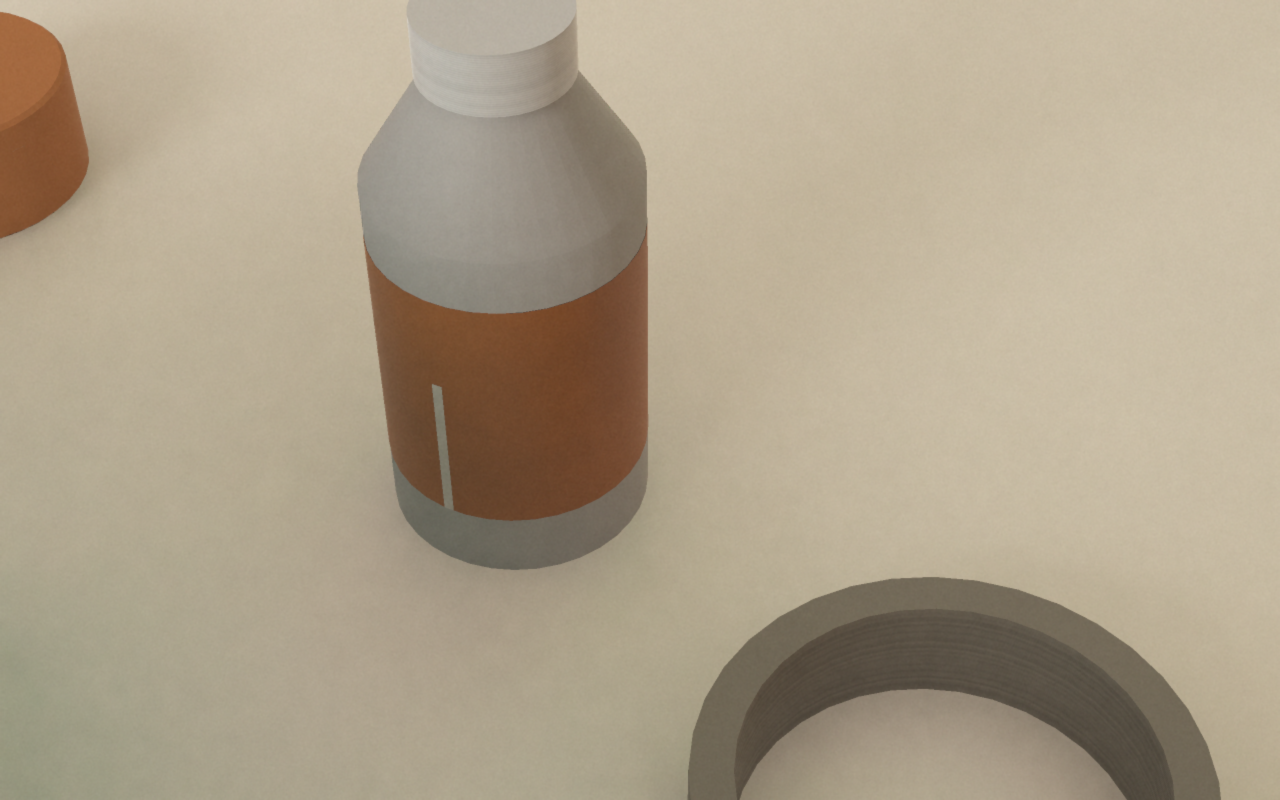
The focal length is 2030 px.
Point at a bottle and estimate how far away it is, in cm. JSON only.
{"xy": [509, 288], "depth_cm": 36.7}
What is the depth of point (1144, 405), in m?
0.45
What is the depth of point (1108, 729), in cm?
37.6
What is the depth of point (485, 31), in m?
0.35
